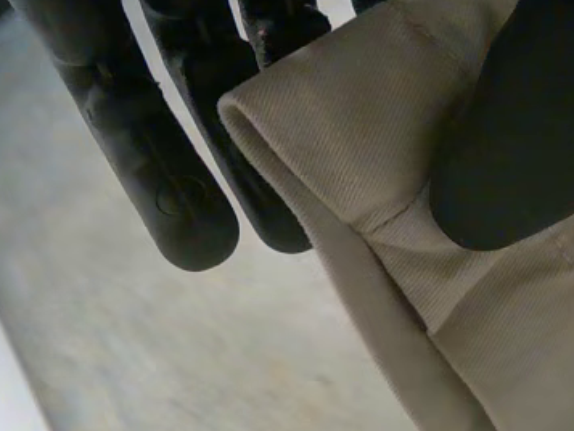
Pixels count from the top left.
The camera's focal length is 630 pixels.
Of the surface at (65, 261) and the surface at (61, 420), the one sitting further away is the surface at (65, 261).
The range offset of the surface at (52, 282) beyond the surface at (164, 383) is 161 mm.
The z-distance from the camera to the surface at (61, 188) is 1007 mm.
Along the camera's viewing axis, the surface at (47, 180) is 1028 mm out.
